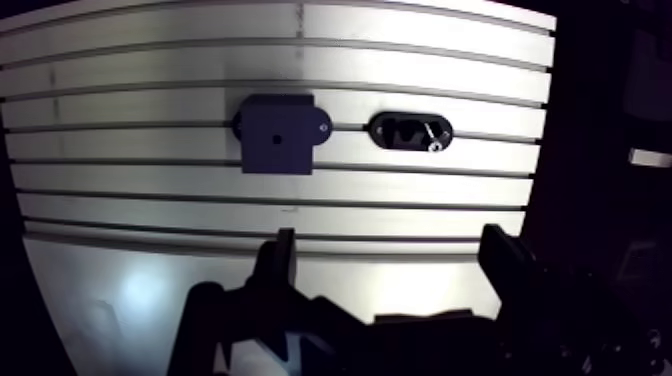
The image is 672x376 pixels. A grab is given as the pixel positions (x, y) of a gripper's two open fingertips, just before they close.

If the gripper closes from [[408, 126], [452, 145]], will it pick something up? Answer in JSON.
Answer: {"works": false, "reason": "finger_hits_object"}

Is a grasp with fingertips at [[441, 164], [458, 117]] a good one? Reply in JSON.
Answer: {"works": false, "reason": "slips"}

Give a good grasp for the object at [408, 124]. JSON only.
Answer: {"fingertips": [[400, 103], [418, 165]]}

